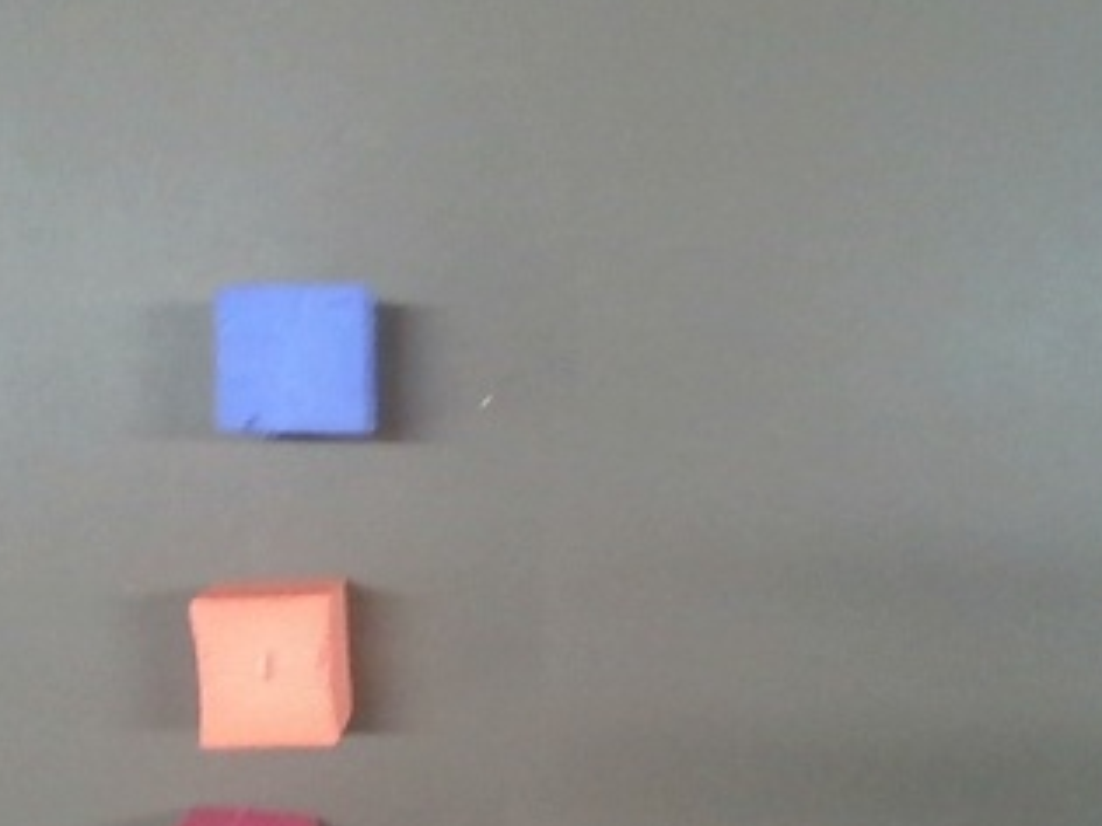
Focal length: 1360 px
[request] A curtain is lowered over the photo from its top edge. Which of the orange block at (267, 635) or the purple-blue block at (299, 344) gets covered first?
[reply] the purple-blue block
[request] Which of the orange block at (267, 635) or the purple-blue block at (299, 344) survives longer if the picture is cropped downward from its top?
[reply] the orange block
